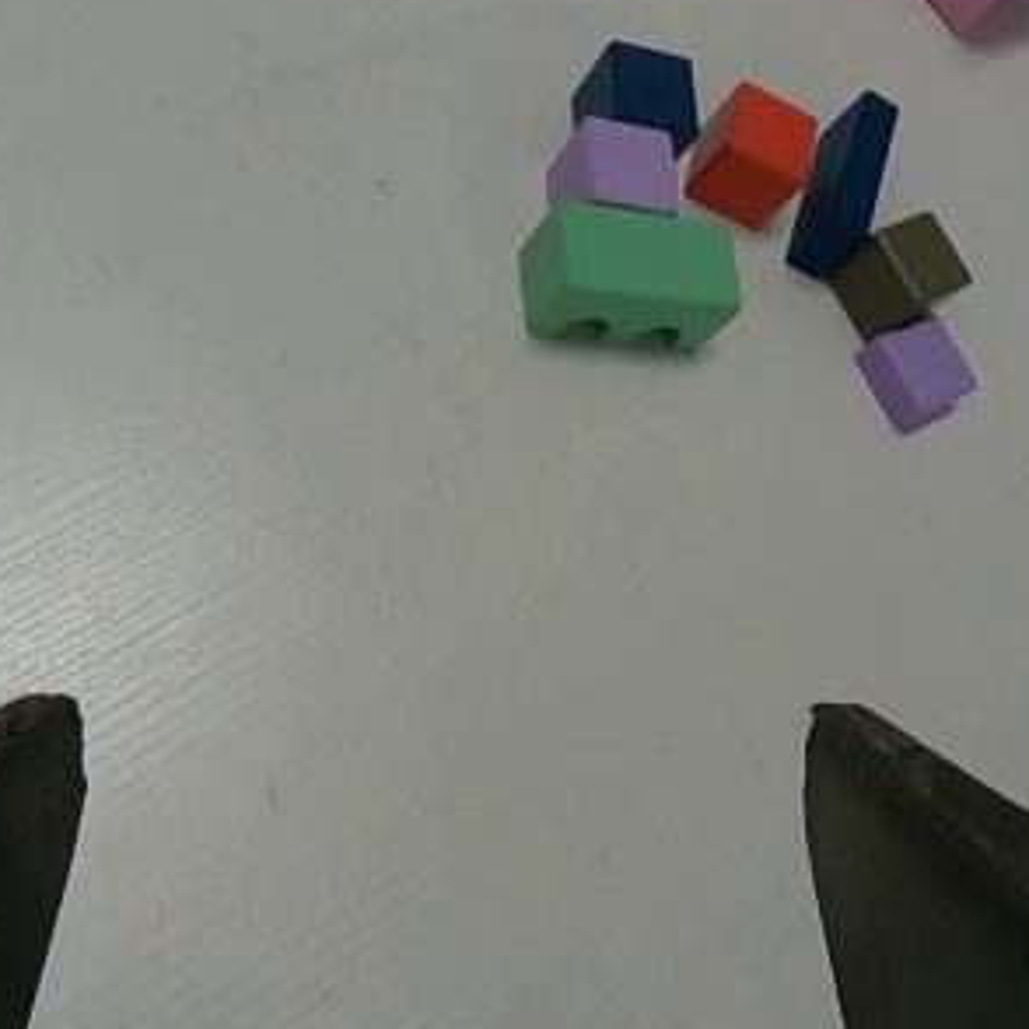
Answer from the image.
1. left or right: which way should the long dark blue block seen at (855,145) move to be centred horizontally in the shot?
left
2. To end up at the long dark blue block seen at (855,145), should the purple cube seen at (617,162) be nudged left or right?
right
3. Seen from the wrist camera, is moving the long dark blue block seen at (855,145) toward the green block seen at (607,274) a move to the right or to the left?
left
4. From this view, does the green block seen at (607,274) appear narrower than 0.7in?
no
